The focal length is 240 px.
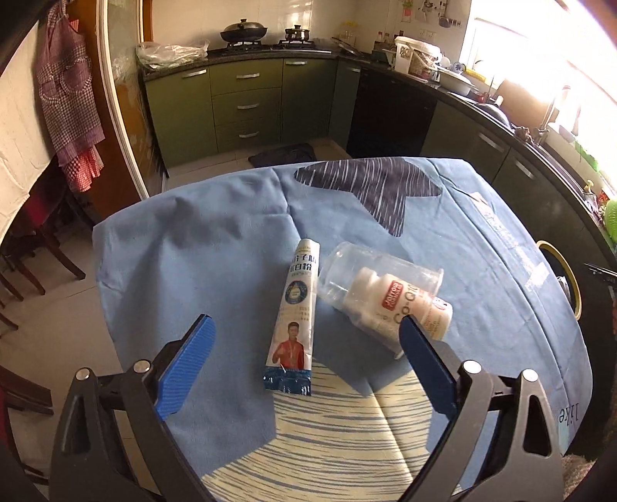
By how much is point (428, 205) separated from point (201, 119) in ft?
4.88

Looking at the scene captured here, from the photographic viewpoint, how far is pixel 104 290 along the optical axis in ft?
0.64

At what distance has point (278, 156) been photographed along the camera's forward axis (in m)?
1.62

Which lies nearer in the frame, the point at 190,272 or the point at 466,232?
the point at 190,272

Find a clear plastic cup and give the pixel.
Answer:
[370,278]

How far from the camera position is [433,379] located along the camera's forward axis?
7.2 centimetres

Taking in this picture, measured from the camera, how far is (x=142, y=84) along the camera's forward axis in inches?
33.91

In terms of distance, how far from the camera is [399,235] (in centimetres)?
26.5

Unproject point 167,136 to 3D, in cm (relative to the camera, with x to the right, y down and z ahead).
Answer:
(-90.4, -75.5, 121.2)

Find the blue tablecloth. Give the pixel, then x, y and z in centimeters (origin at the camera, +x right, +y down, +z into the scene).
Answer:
(201, 270), at (-10.2, 1.7, 21.5)

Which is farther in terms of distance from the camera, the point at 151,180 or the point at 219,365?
the point at 151,180

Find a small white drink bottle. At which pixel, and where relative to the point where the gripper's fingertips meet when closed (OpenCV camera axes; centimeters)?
(401, 309), offset (6.9, 0.6, 2.8)

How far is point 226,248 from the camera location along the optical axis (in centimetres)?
23.2

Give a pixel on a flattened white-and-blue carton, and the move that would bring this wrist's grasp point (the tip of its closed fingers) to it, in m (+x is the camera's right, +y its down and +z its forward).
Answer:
(295, 321), offset (-0.008, 0.015, 0.039)

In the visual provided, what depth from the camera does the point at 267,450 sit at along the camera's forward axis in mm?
128

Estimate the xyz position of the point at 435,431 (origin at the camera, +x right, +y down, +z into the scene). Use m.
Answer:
(0.109, 0.151, 0.136)

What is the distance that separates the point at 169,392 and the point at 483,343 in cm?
26.9

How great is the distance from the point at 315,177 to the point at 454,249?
0.20 metres

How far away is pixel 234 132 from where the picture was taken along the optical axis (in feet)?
4.66

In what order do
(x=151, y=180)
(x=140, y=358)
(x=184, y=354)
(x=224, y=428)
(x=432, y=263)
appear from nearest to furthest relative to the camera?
(x=184, y=354)
(x=224, y=428)
(x=140, y=358)
(x=432, y=263)
(x=151, y=180)

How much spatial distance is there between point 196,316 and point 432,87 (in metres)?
1.19
